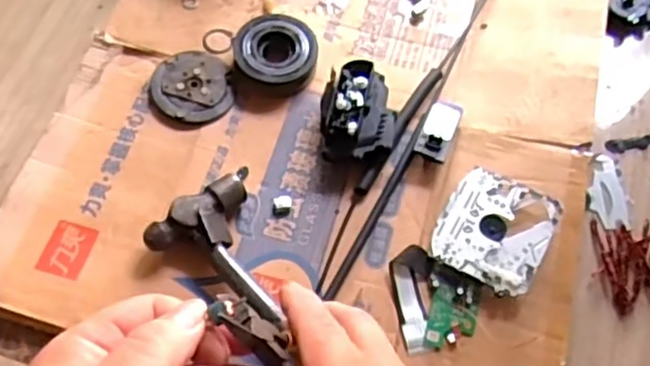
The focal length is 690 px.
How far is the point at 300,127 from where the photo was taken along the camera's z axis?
832 mm

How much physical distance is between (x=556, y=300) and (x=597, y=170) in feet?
0.612

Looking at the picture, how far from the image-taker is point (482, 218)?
29.72 inches

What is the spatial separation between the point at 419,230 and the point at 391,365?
493 mm

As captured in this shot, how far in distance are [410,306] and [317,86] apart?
29.8 cm

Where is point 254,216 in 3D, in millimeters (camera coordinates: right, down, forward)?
(-80, 38, 781)

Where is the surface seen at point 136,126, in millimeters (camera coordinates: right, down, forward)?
(-226, -67, 826)

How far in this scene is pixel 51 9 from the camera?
0.929 meters

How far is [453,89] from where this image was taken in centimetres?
85.6

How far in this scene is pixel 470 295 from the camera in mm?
731

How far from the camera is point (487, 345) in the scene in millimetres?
712

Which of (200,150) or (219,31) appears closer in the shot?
(200,150)

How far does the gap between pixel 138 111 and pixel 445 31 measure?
40.5cm

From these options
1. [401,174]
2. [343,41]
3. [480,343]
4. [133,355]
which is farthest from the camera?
[343,41]

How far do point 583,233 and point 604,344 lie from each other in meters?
0.122

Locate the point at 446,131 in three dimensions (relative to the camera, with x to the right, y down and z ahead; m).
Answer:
(0.141, -0.060, 0.800)

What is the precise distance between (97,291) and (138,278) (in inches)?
1.72

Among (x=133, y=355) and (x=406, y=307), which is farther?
(x=406, y=307)

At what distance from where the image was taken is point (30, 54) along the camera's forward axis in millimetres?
899

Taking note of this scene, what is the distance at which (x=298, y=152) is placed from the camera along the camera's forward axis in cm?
82.0

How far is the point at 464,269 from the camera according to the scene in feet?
2.399

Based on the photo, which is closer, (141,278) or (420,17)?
(141,278)

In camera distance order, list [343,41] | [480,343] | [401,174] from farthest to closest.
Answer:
1. [343,41]
2. [401,174]
3. [480,343]
